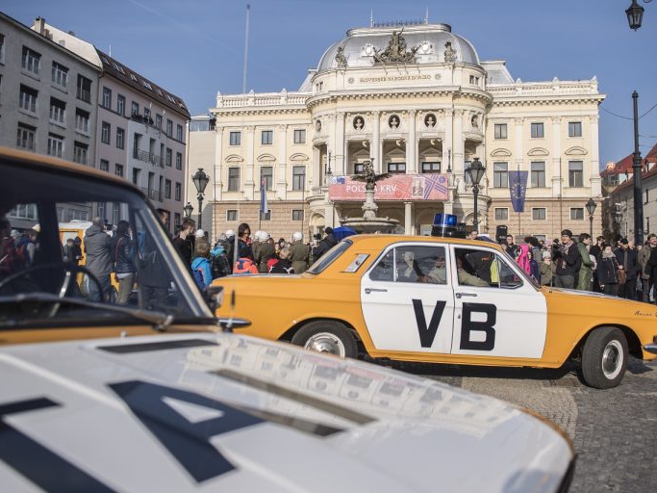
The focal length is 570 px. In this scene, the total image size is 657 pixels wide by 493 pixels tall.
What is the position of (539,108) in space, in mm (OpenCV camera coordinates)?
(18832, -12350, 51579)

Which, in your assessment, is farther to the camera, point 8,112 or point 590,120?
point 590,120

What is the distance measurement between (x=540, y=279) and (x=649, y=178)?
50204 millimetres

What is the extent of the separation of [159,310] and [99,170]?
0.70 meters

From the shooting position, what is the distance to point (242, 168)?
5607 cm

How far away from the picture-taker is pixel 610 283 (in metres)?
14.0

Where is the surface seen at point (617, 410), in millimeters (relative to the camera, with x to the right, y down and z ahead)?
(2876, 1636, 5770)

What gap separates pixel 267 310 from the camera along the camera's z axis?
6113 millimetres

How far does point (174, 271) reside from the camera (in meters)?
2.49

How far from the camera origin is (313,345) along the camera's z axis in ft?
20.3

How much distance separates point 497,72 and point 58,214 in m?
63.6

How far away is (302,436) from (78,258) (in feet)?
5.08

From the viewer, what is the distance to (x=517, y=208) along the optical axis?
34486mm

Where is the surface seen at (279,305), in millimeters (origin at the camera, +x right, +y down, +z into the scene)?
(-530, 638, 6136)

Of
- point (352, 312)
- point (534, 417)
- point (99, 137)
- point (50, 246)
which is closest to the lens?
point (534, 417)

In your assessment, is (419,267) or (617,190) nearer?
(419,267)

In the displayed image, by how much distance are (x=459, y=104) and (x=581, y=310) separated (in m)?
45.1

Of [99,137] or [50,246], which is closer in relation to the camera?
[50,246]

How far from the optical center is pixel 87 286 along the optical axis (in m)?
2.25

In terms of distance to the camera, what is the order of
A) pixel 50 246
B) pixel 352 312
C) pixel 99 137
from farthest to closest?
pixel 99 137, pixel 352 312, pixel 50 246

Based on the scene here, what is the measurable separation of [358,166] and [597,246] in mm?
38224

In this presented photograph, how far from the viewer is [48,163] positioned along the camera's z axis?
211 cm

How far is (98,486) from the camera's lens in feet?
3.38
